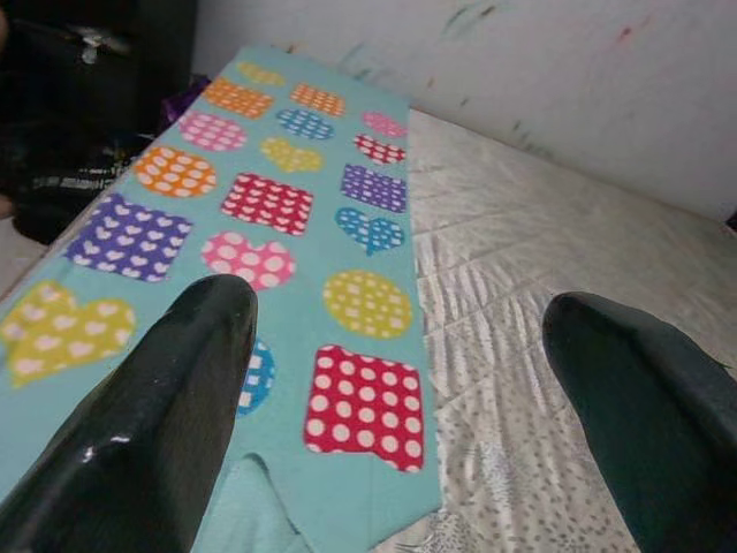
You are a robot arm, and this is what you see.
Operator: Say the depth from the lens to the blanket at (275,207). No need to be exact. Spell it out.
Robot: thirty inches
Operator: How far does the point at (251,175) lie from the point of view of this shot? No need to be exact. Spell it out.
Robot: thirty-one inches
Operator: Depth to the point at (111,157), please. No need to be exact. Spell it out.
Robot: forty-five inches
